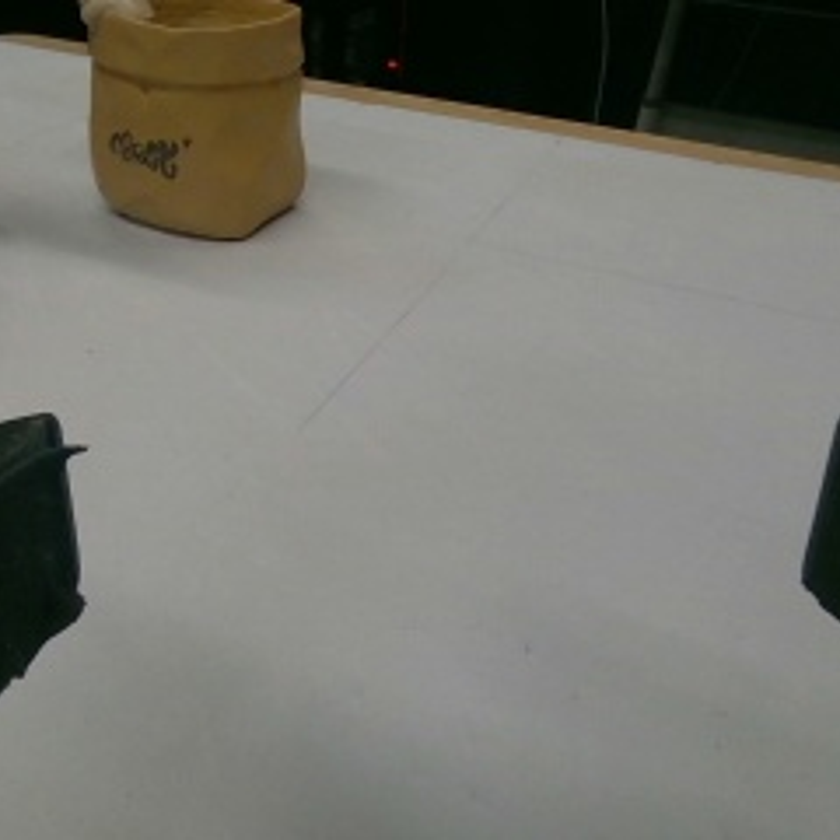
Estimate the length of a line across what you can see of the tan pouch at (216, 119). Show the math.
Physical size ≈ 7.7 cm
Opposite edges: (92, 119), (299, 119)
Apparent size = 299 - 92 = 207 px
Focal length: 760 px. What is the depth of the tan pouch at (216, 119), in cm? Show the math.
Depth = focal length * physical size / apparent size = 760 * 7.7 / 207 = 28.3 cm
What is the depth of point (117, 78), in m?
0.267
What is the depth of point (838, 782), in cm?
13.4
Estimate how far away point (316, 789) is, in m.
0.130
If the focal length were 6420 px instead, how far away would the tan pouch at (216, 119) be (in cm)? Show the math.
Depth = focal length * physical size / apparent size = 6420 * 7.7 / 207 = 238.8 cm
